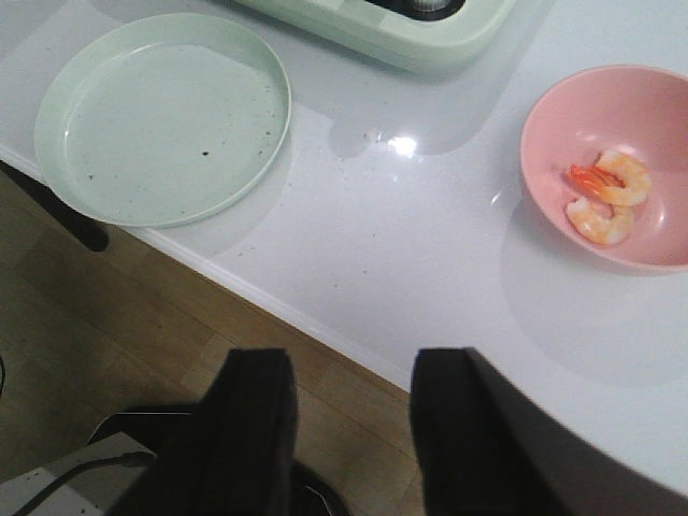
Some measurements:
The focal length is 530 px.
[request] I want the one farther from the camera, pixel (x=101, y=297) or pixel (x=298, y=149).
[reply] Pixel (x=101, y=297)
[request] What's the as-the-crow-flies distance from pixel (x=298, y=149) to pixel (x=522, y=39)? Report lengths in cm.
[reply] 19.7 cm
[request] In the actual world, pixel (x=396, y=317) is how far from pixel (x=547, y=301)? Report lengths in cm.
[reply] 9.5 cm
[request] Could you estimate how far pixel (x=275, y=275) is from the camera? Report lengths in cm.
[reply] 35.1 cm
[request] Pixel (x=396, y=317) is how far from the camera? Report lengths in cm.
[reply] 33.4 cm
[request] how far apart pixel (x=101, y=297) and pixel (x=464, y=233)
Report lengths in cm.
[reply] 112.2 cm
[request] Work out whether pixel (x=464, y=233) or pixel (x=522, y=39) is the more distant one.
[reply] Pixel (x=522, y=39)
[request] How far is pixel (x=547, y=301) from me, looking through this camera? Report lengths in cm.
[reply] 33.2 cm
